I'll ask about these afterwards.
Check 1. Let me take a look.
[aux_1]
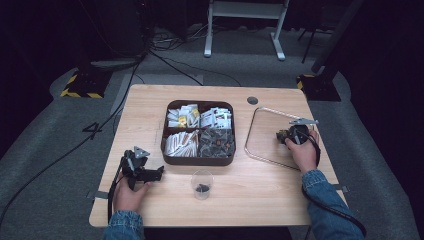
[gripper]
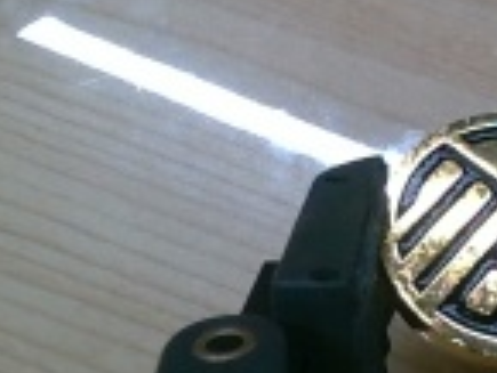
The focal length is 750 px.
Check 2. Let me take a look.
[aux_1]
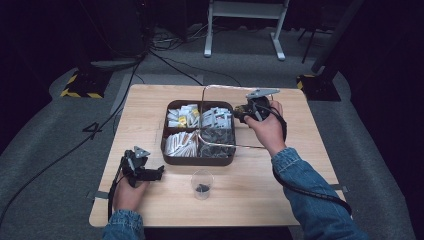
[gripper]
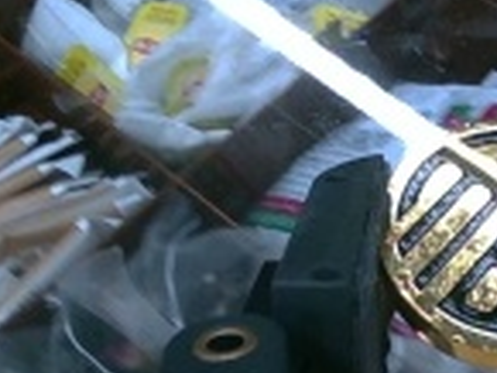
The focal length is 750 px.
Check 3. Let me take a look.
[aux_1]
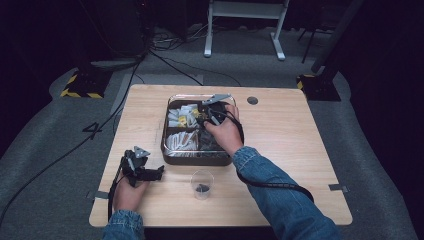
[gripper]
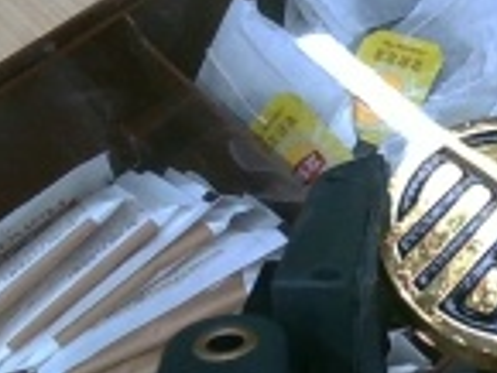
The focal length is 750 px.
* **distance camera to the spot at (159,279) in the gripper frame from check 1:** 12.9 centimetres
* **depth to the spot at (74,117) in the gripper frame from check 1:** 14.8 centimetres
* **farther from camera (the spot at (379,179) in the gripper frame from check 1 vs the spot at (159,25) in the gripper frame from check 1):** The spot at (159,25) in the gripper frame from check 1
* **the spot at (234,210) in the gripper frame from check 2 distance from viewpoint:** 24.8 centimetres
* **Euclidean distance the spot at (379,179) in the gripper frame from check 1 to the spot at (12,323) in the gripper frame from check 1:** 6.9 centimetres
